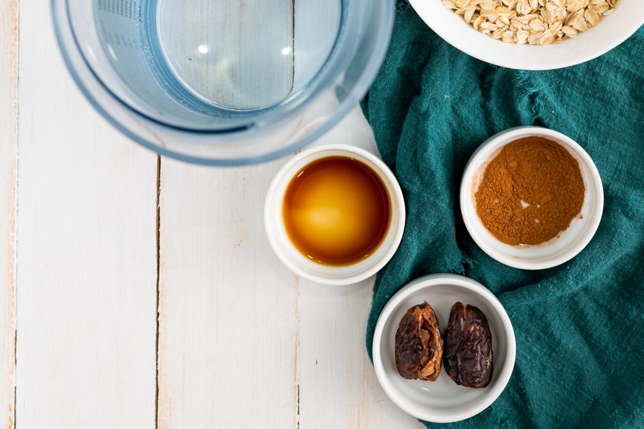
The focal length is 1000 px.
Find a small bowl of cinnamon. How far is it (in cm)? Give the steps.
Pixel: (531, 197)
Edges: (477, 149), (585, 245)
Size in the image = √((585 - 477)² + (245 - 149)²) = 144 px
True size ≈ 7.7 cm
Distance from the camera = focal length · true size / size in the image = 1000 · 7.7 / 144 = 53.5 cm
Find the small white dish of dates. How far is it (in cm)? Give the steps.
Pixel: (443, 348)
Edges: (438, 423), (448, 273)
Size in the image = √((448 - 438)² + (423 - 273)²) = 150 px
True size ≈ 7.9 cm
Distance from the camera = focal length · true size / size in the image = 1000 · 7.9 / 150 = 52.7 cm
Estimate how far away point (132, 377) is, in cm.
56.4
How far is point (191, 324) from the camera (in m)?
0.56
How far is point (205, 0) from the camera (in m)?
0.53
